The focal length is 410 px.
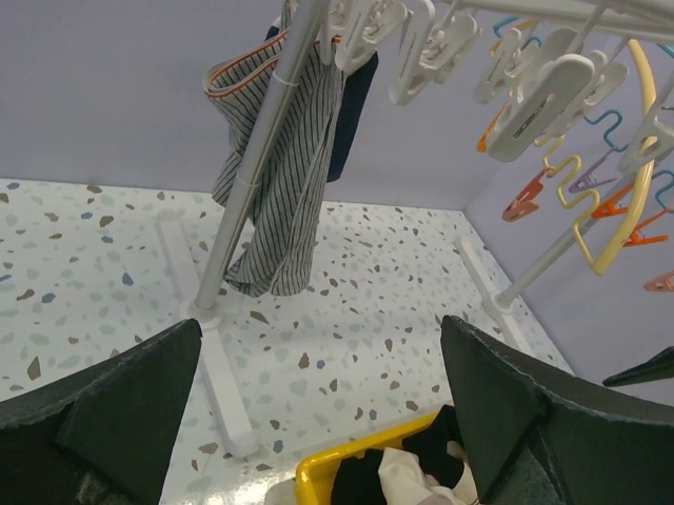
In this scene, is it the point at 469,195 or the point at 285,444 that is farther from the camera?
the point at 469,195

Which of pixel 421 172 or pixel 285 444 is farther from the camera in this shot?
pixel 421 172

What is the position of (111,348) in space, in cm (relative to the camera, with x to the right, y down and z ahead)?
(-27.4, 10.9, 47.9)

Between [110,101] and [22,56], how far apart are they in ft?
0.315

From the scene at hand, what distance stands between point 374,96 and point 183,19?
316 mm

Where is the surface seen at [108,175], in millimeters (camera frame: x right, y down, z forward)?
(-358, -123, 621)

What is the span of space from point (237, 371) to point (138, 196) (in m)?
0.330

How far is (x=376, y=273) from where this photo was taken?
2.530 feet

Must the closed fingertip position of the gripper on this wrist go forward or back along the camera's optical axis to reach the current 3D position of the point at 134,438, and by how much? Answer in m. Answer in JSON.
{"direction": "back", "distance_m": 0.050}

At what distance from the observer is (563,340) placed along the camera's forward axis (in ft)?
2.802

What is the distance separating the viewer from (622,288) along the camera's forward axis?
76.1cm

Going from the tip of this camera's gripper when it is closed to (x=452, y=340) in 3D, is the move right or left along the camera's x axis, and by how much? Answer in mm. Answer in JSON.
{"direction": "right", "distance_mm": 43}

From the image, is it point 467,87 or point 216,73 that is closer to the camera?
point 216,73

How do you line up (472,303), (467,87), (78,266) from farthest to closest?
(472,303), (467,87), (78,266)

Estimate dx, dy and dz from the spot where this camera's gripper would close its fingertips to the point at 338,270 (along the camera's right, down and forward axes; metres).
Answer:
(-0.001, 0.002, 0.581)

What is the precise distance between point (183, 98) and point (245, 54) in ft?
0.942

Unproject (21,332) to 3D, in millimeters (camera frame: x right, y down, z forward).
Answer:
(-357, 86, 450)

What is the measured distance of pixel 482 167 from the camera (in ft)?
3.152

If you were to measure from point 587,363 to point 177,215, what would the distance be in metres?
0.814

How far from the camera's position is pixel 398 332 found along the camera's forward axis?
69.4 centimetres

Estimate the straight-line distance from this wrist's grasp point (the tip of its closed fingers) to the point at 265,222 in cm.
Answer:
26.2

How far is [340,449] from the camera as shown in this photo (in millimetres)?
454

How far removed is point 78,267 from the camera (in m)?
0.527

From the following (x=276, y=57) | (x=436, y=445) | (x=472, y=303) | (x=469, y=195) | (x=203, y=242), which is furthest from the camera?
(x=469, y=195)

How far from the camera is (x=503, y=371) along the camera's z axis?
0.093 metres

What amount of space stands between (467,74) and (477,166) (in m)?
0.266

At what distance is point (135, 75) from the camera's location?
52.6 cm
